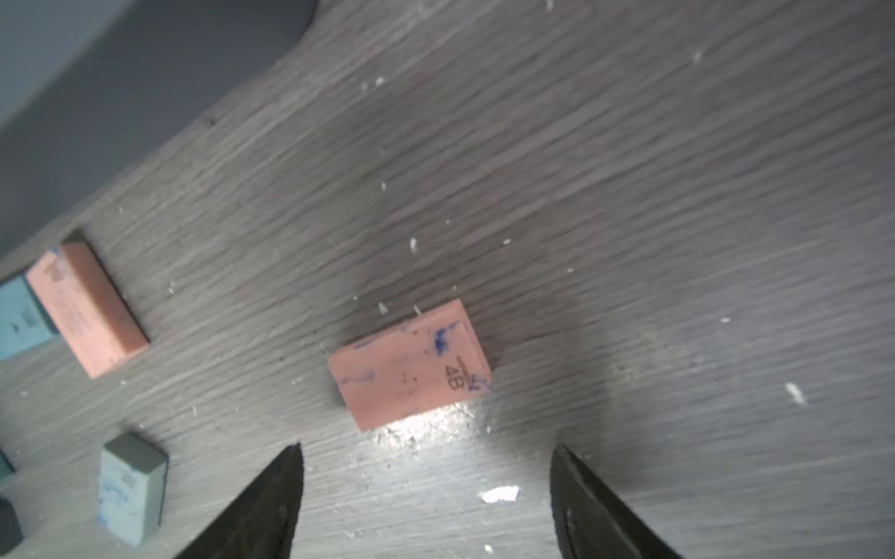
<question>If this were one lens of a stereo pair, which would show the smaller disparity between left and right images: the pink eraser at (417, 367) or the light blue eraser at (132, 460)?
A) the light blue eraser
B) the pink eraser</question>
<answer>A</answer>
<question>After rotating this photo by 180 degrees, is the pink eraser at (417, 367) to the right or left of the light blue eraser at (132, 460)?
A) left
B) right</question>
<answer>A</answer>
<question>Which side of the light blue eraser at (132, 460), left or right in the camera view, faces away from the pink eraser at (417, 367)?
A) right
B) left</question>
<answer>B</answer>
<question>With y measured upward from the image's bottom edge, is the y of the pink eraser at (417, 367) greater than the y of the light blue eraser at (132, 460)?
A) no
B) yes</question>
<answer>B</answer>
